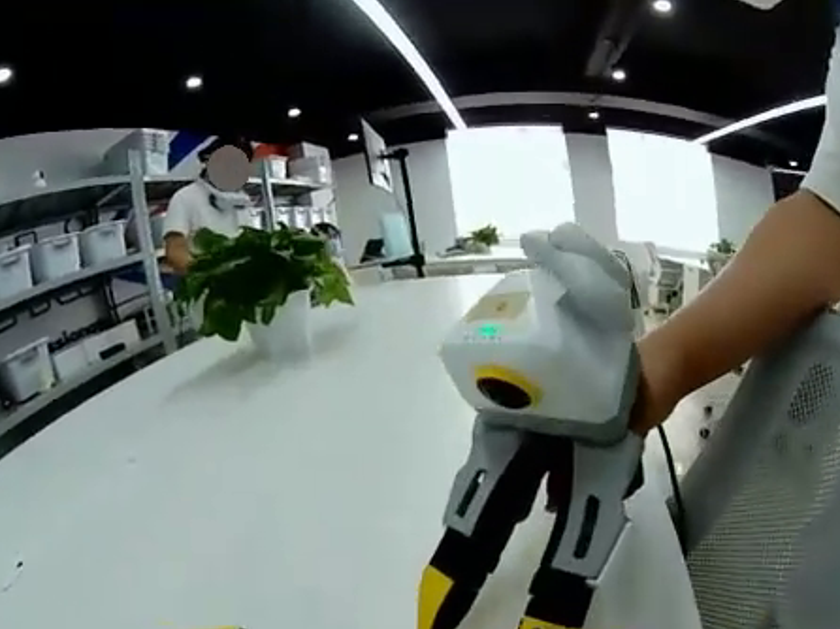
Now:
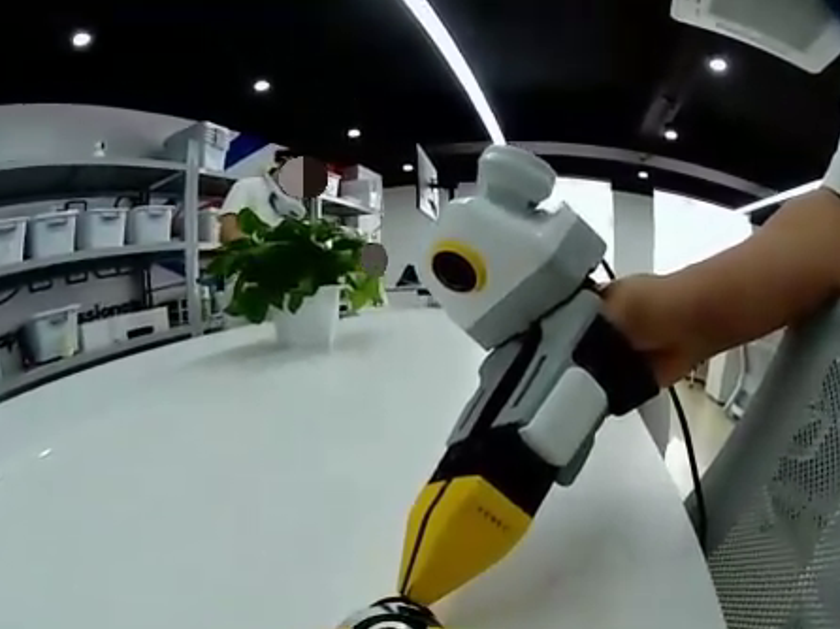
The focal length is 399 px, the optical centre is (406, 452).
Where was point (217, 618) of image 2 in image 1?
out of view
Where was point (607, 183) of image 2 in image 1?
[558, 127]
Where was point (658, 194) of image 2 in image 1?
[611, 133]
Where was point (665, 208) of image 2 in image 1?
[620, 145]
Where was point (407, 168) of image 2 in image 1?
[352, 138]
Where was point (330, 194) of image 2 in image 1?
[279, 177]
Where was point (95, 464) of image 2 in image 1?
[117, 539]
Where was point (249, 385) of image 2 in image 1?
[240, 415]
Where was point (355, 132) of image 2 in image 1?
[295, 111]
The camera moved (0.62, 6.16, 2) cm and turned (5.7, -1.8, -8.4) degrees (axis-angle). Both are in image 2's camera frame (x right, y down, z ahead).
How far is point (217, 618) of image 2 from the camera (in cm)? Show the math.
Match in image 1: out of view, so can't triangulate
Estimated depth ≈ 15.0 cm
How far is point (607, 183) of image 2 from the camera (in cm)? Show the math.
Match in image 1: (558, 127)
Lens distortion: too large to triangulate
Estimated depth ≈ 409.8 cm
